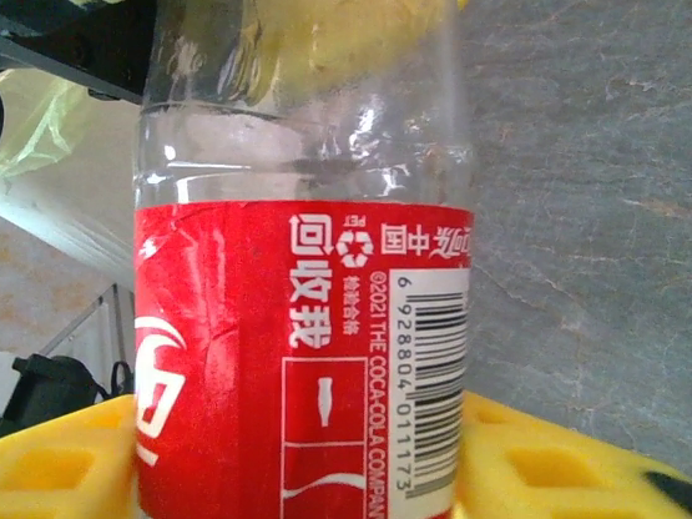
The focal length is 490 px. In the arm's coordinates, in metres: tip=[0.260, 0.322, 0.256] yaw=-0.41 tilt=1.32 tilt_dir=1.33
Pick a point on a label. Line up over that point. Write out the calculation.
Label: at (306, 366)
Spot straight below the gripper: (299, 418)
Gap right in the image ≈ 0.019 m
Gap up in the image ≈ -0.009 m (as if seen from straight overhead; perspective puts the point's pixel above the landing spot)
Image right, in the arm's axes = (cos(yaw), sin(yaw)) = (cos(-0.41), sin(-0.41)) = (0.917, -0.399)
Image up, in the arm's axes = (-sin(yaw), cos(yaw)) = (0.399, 0.917)
Move = gap right × image right + gap up × image up = 0.019 × (0.917, -0.399) + (-0.009) × (0.399, 0.917) = (0.014, -0.016) m
Target = tip + move = (0.260, 0.322) + (0.014, -0.016) = (0.274, 0.306) m
Distance to move = √(0.014² + (-0.016)²) = 0.021 m
Lined up before moving (within 0.02 m)? 0.021 ≥ 0.02, so no
